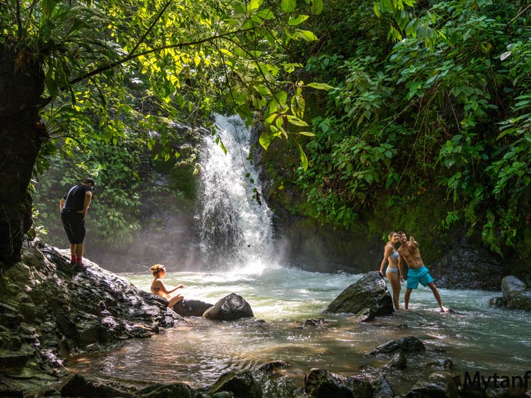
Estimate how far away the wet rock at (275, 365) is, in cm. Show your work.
Endpoints: (258, 368), (288, 362)
Real span ≈ 32.6 cm
Apparent span = √((288 − 258)² + (368 − 362)²) = 31 px
Focal length ≈ 400 px
Distance from the camera = focal length × real span ÷ apparent span = 400 × 32.6 ÷ 31 = 420.6 cm
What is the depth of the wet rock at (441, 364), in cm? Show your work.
Endpoints: (425, 364), (453, 364)
Real span ≈ 30.3 cm
Apparent span = 453 − 425 = 28 px
Distance from the camera = focal length × real span ÷ apparent span = 400 × 30.3 ÷ 28 = 432.9 cm
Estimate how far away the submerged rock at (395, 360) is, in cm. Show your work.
Endpoints: (385, 365), (407, 365)
Real span ≈ 22.8 cm
Apparent span = 407 − 385 = 22 px
Distance from the camera = focal length × real span ÷ apparent span = 400 × 22.8 ÷ 22 = 414.5 cm
